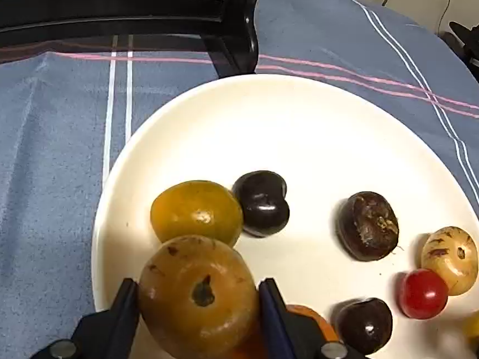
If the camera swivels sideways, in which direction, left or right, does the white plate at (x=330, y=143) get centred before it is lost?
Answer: right
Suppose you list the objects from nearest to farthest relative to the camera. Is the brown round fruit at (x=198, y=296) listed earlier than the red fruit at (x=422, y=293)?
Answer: yes
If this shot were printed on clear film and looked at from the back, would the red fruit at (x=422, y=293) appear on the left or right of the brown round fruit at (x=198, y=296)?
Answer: left
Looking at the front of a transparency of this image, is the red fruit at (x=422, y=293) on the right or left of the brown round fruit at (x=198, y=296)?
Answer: right
